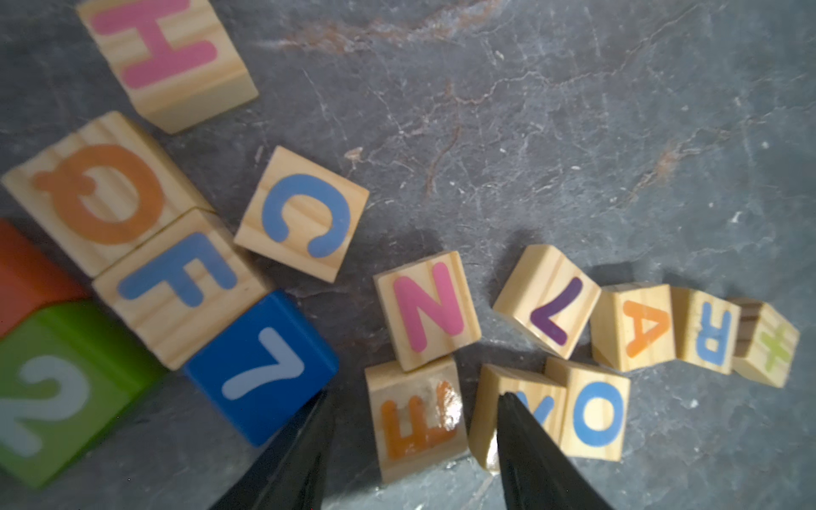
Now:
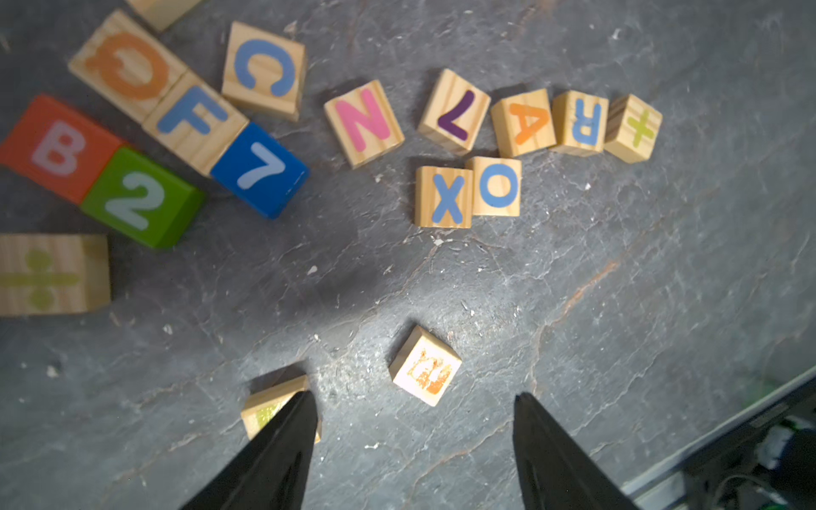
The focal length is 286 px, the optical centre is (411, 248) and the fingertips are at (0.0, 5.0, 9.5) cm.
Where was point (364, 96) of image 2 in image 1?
[436, 273]
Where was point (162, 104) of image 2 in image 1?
[136, 254]
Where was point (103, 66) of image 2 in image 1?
[61, 187]
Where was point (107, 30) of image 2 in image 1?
[86, 137]
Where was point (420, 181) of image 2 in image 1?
[495, 397]
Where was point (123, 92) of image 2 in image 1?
[79, 229]
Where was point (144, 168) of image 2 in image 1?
[70, 349]
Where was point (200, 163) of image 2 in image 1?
[170, 352]
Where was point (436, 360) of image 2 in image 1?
out of view
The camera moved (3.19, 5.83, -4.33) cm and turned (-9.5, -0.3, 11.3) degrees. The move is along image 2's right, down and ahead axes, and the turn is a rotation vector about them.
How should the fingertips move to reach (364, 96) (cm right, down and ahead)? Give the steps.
Same point in image 1: (436, 273)
Lens distortion: small, but non-square pixels can throw off triangulation
Estimated depth ≈ 13.7 cm
Right of the camera ≈ -2.3 cm
Down from the camera ≈ -6.8 cm
From the fingertips = (right, down, depth) - fingertips = (-2.3, -6.8, 13.7) - (0.0, 5.0, 9.5) = (-2.3, -11.8, 4.2) cm
Between the fingers? no
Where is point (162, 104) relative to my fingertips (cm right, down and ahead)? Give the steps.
Same point in image 1: (136, 254)
Lens distortion: small
Corrected for the turn = (136, 254) rotated by (9.5, 0.3, -11.3) degrees = (142, 260)
Parallax in y = 260 - 104 = 156 px
Pixels from centre = 260 - 248 = 12 px
Depth = (focal length × move down - pixels from centre × move ahead) / parallax = (286 × 5.83 - 12 × (-4.33)) / 156 = (1667.38 - (-51.96)) / 156 = 1719.34 / 156 = 11.0 cm
Right of the camera ≈ -9.6 cm
Down from the camera ≈ -5.2 cm
From the fingertips = (right, down, depth) - fingertips = (-9.6, -5.2, 11.0) - (0.0, 5.0, 9.5) = (-9.6, -10.2, 1.5) cm
Between the fingers? no
